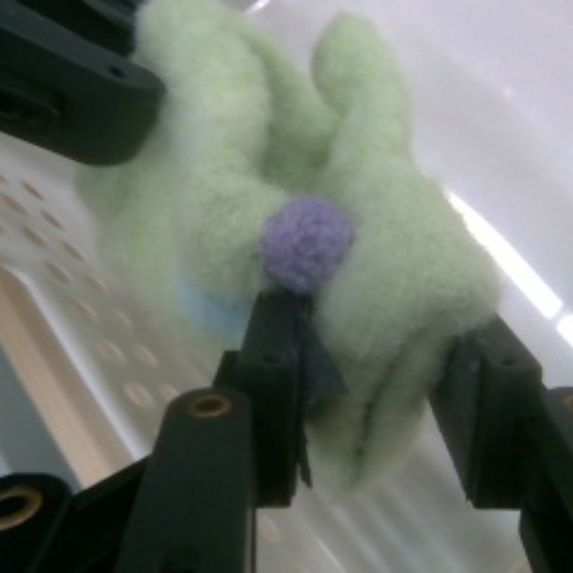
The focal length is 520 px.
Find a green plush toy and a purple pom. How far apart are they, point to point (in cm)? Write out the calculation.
Green plush toy: at (220, 216), depth ≈ 7.8 cm
Purple pom: at (309, 232), depth ≈ 7.6 cm
Difference across the image ≈ 1.4 cm
Depth difference = 7.8 − 7.6 = 0.2 cm
Distance = √(difference across the image² + depth difference²) = √(1.4² + 0.2²) = 1.4 cm
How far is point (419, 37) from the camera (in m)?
0.178
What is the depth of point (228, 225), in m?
0.078
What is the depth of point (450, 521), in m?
0.142
